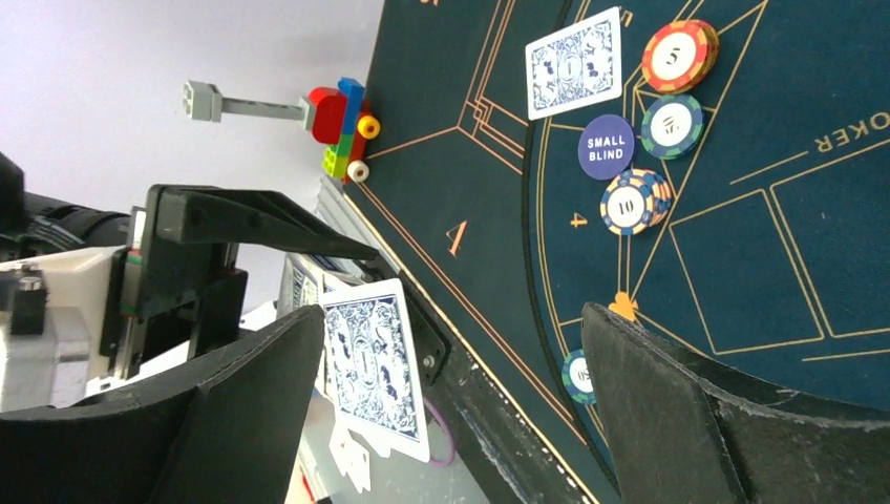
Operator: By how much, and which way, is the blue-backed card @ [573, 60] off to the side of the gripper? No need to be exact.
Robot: 10 centimeters right
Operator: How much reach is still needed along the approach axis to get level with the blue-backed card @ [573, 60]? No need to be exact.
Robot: 27 centimeters
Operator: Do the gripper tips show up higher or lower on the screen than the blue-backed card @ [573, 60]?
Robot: lower
